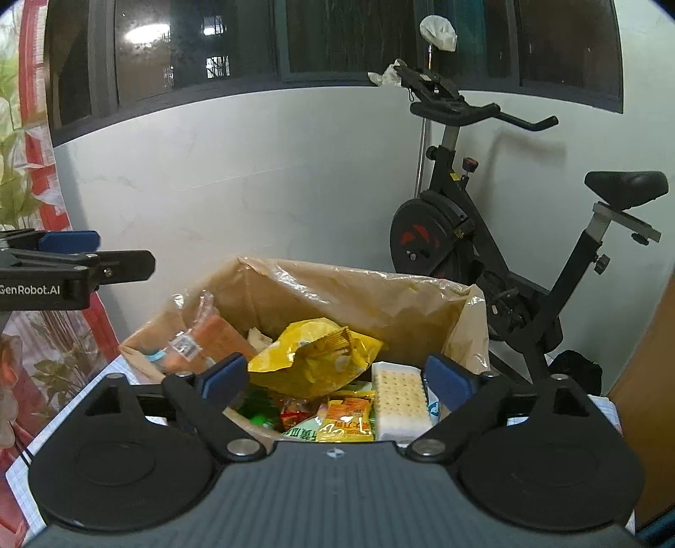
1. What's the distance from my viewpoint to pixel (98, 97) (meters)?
about 0.782 meters
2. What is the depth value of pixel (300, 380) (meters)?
about 0.267 meters
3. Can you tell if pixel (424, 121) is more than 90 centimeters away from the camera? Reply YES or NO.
YES
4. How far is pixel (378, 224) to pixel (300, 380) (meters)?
about 1.214 meters
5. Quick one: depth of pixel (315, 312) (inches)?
about 13.8 inches
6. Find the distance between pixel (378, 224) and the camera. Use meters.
about 1.408 meters
